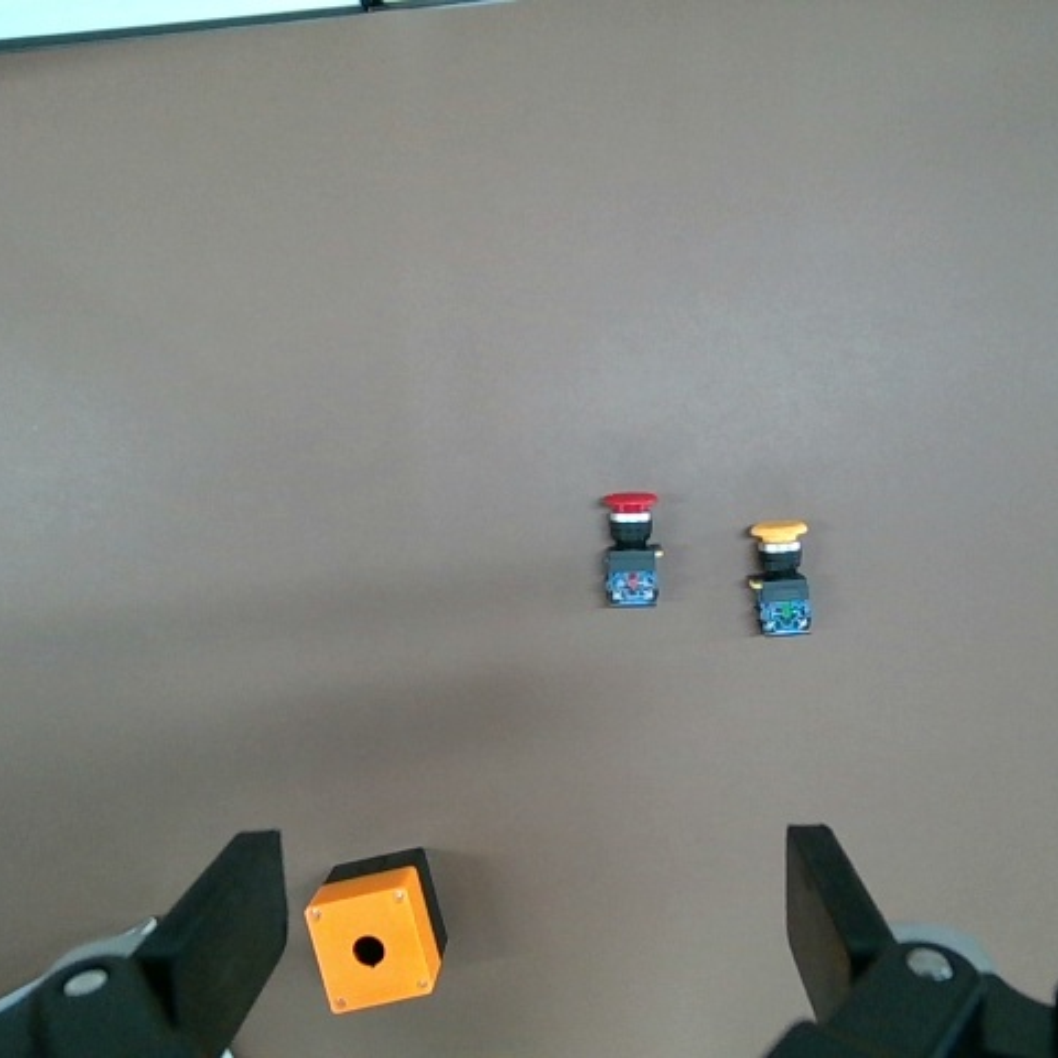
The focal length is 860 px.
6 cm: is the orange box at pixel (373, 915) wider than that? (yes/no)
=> Yes.
